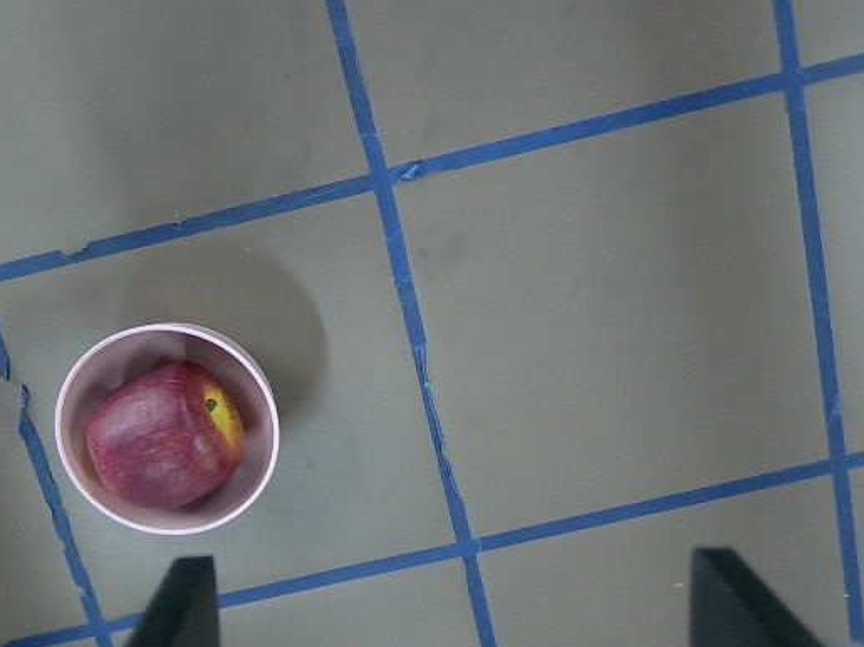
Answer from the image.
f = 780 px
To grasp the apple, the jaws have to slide left.
